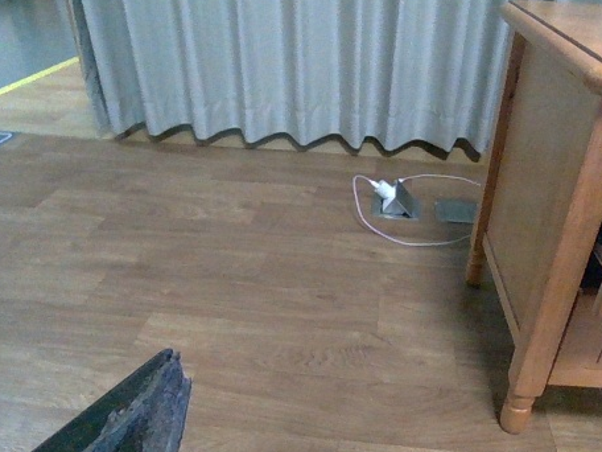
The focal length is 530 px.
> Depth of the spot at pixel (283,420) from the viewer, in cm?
Seen from the camera, the spot at pixel (283,420) lies at a depth of 75.2 cm.
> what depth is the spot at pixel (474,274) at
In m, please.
The camera is separated from the spot at pixel (474,274) by 1.021 m.
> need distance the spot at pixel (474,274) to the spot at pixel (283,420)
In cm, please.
Measured point to point, the spot at pixel (474,274) and the spot at pixel (283,420) are 49.6 cm apart.
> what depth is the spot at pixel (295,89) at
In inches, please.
Along the camera's viewing axis, the spot at pixel (295,89) is 61.5 in out.
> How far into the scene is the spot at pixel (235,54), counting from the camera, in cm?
The range from the camera to the spot at pixel (235,54) is 154.0 cm.
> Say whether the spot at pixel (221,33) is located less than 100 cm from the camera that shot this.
No
